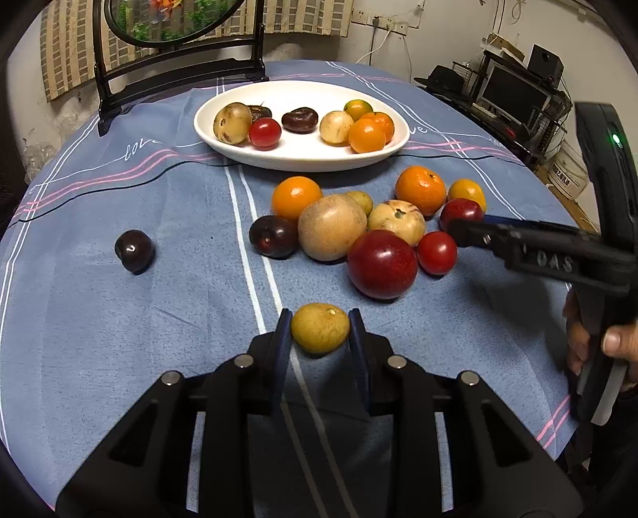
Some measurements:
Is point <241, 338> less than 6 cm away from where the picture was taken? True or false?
False.

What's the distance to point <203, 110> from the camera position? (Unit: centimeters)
23.5 cm.

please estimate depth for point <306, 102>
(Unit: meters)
0.318 m.

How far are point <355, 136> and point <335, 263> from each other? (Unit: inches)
5.4 in.

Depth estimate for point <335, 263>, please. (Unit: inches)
6.4 in.

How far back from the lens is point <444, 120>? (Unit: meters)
0.368 m.

